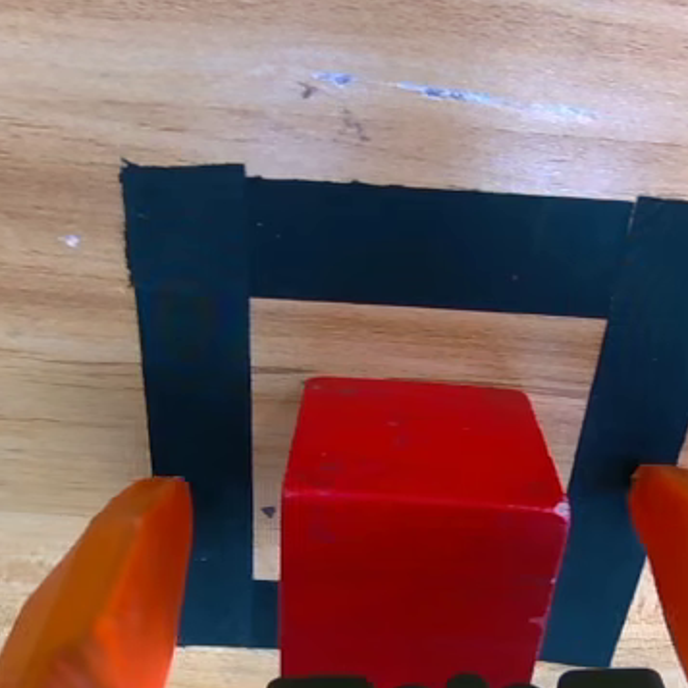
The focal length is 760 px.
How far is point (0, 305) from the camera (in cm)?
13.3
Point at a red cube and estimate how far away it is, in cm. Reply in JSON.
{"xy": [423, 513], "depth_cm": 10.3}
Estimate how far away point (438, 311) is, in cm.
13.2
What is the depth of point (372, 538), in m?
0.105
